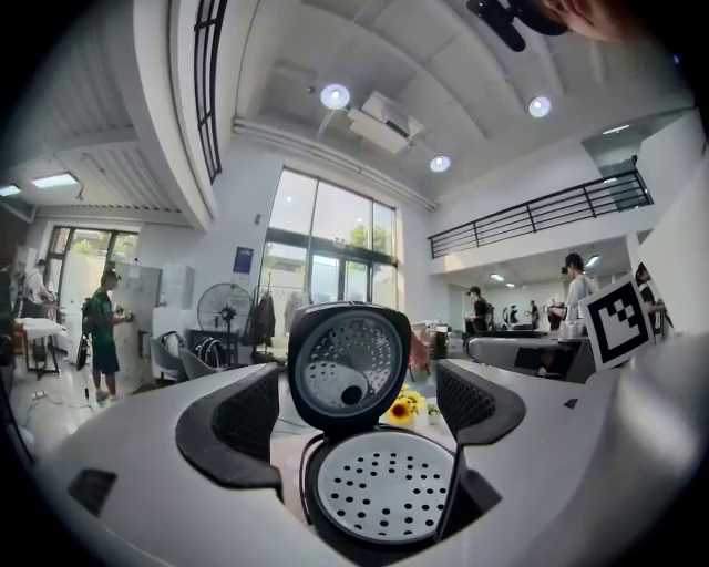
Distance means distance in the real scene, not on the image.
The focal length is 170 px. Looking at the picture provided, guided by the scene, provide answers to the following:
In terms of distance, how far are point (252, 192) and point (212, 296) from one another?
203.7 cm

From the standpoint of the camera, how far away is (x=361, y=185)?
4.088 metres

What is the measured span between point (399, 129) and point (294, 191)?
8.386 ft

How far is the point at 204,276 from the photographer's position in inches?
83.94

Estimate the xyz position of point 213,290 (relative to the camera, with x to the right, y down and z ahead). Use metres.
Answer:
(-2.356, 0.122, 2.186)

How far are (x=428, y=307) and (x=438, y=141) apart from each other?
4831 mm

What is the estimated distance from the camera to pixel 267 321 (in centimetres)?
231.2

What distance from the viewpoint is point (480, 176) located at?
378.3 centimetres

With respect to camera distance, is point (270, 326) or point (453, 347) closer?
point (270, 326)

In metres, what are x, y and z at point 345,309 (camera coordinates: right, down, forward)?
(-0.028, 0.047, 0.298)

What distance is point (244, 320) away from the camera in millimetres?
2403

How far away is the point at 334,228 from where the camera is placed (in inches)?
150.65

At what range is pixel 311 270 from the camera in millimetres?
3442

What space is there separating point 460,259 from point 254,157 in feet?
18.241

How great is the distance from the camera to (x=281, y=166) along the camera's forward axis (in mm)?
3036

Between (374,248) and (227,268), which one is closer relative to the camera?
(227,268)

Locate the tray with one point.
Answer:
(383, 487)

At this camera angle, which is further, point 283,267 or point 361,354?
point 283,267
